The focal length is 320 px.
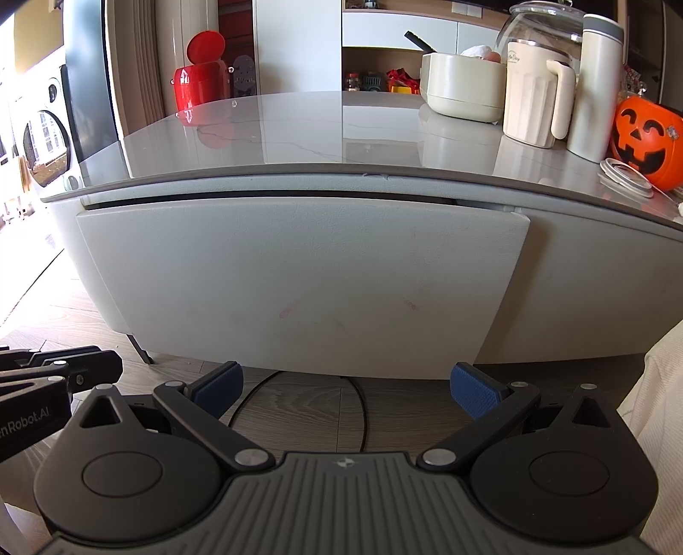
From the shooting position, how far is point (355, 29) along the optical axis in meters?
1.185

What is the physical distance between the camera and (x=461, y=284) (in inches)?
10.79

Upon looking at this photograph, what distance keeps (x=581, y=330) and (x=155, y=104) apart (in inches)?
73.81

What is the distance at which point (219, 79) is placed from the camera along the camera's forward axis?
110.4cm

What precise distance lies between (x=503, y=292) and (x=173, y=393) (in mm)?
281

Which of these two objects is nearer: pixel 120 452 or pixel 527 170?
pixel 120 452

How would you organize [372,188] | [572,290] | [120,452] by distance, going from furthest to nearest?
[572,290] → [372,188] → [120,452]

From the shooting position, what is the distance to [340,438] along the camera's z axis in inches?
18.33

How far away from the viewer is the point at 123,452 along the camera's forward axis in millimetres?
47

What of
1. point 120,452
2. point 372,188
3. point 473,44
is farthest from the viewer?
point 473,44

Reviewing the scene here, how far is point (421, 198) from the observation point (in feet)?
0.783

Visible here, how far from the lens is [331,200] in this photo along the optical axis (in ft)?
0.771

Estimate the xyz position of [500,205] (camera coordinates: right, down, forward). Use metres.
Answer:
(0.126, -0.070, 0.235)

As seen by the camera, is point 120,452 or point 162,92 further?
point 162,92

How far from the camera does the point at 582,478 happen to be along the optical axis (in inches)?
1.56

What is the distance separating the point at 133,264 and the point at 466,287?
0.341 meters

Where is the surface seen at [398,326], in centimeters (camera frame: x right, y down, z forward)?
(5.2, 3.6, 31.5)

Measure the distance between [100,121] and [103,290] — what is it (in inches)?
56.05

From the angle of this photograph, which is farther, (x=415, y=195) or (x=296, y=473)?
(x=415, y=195)

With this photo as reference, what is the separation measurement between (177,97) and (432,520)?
62.59 inches

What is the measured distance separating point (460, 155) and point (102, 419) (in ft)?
1.015

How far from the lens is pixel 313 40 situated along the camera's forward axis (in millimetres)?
1226

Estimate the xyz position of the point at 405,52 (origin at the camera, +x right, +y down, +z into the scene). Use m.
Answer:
(0.336, -1.367, 1.435)
